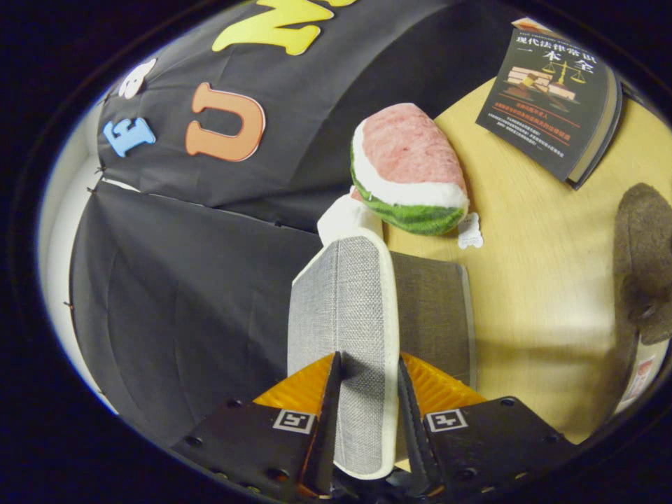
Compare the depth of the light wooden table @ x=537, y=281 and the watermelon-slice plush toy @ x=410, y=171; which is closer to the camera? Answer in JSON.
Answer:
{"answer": "light wooden table"}
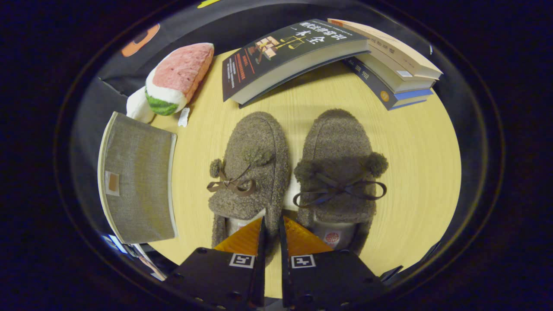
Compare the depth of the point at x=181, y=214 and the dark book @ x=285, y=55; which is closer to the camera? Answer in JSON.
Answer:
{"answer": "dark book @ x=285, y=55"}
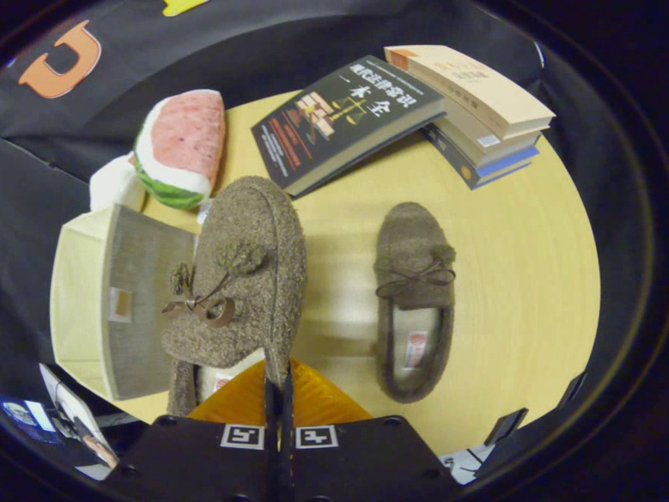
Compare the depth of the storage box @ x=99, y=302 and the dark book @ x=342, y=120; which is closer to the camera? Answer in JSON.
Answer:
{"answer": "storage box"}
